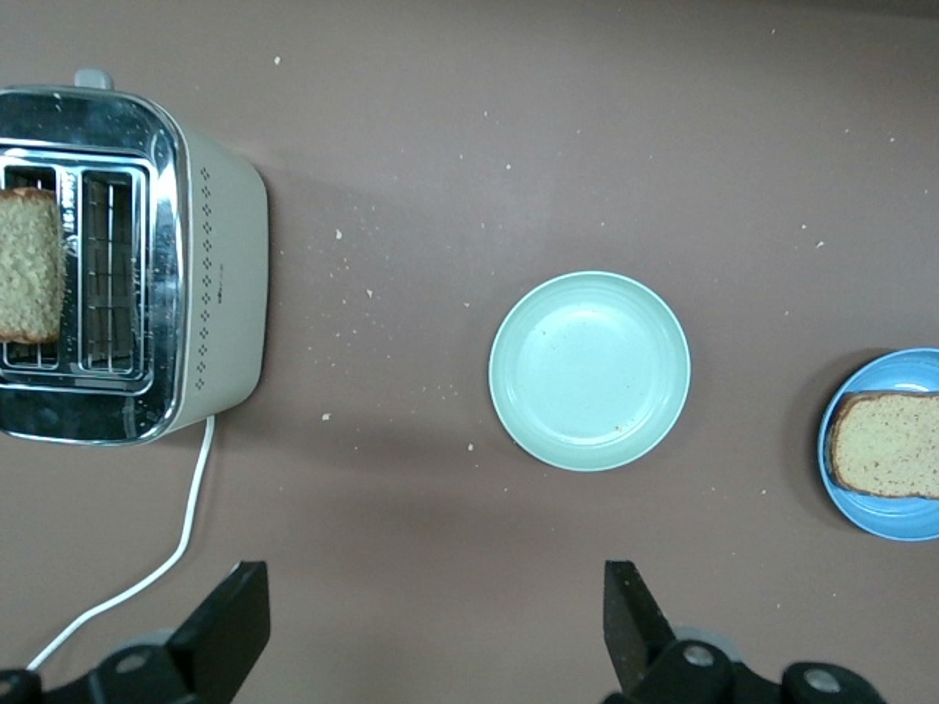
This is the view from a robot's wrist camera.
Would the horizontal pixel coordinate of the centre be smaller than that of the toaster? No.
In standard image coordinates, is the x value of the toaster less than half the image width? Yes.
